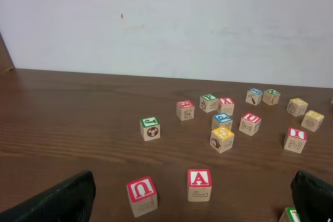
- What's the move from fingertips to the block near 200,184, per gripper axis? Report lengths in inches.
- right: 0.4 inches, down: 4.9 inches and forward: 4.6 inches
